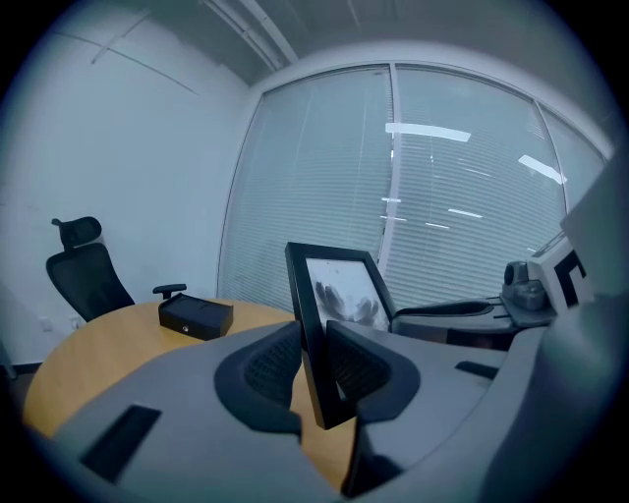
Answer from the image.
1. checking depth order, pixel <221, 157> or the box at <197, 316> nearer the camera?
the box at <197, 316>
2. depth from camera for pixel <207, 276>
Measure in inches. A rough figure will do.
45 in
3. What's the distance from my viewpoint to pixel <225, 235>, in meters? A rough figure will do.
1.13 m
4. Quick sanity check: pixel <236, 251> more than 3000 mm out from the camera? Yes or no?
no
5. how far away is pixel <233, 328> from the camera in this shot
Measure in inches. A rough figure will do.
21 in
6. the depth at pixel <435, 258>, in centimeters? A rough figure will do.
53 cm
